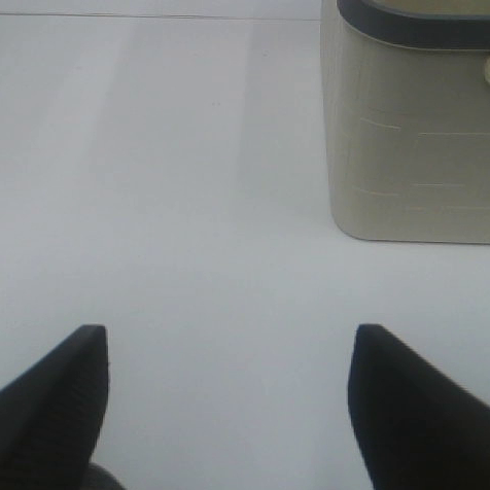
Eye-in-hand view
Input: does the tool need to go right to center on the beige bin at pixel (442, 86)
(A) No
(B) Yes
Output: (B) Yes
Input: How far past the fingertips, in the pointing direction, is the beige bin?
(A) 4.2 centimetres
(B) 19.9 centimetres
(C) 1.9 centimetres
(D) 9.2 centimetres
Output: (B) 19.9 centimetres
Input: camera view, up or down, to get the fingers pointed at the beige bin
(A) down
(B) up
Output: (B) up
